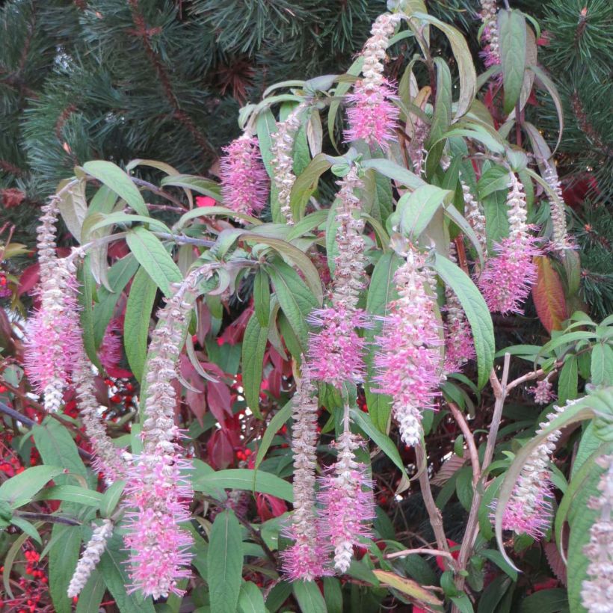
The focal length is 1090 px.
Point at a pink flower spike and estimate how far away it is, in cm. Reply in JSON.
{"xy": [410, 349], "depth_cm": 64.3}
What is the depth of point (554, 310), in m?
0.932
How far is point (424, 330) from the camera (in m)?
0.651
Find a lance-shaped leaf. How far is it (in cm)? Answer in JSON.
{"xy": [512, 54], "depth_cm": 87.6}
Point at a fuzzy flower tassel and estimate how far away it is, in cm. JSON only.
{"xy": [161, 463], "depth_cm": 64.7}
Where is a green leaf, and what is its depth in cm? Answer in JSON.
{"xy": [378, 310], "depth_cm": 69.6}
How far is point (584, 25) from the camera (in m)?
0.949
